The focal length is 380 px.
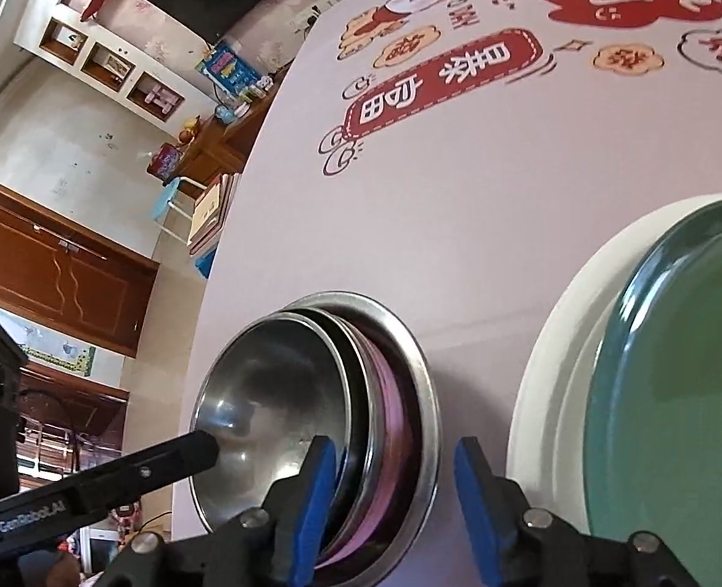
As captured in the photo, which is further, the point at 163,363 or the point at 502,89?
the point at 163,363

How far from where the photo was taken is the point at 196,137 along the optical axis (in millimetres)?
2171

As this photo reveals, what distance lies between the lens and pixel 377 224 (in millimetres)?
270

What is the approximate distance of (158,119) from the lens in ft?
7.378

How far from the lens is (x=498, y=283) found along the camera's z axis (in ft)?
0.624

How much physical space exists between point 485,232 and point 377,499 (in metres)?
0.155

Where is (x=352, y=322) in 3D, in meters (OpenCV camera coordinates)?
(-0.004, 0.013, 0.178)

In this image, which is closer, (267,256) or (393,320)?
(393,320)

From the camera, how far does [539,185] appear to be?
0.198 meters

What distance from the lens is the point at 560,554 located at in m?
0.056

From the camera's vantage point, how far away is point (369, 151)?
0.319 meters

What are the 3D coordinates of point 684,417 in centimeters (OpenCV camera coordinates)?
(11.6, 4.0, 9.3)

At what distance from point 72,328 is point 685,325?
3406mm

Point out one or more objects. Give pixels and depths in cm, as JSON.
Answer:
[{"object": "larger white plate", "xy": [547, 393], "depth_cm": 13.3}, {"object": "pink bowl", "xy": [393, 411], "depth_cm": 13.7}]

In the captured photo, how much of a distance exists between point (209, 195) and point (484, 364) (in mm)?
1162

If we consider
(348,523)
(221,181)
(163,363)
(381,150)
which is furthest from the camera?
(163,363)

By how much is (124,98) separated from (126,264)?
1533mm

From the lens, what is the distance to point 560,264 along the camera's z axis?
0.564ft
